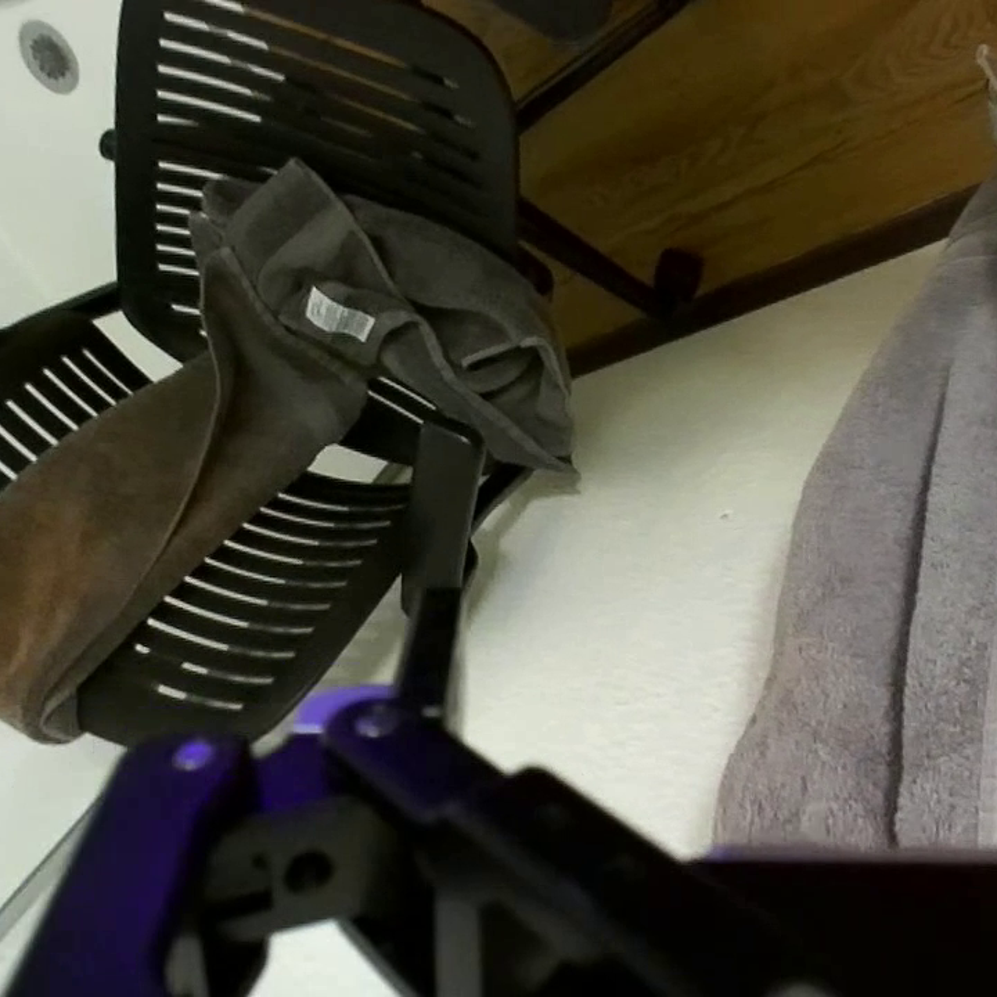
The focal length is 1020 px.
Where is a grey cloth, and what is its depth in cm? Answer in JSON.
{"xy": [371, 281], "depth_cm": 97.1}
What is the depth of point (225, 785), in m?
0.103
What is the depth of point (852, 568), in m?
0.494
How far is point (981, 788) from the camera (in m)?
0.340
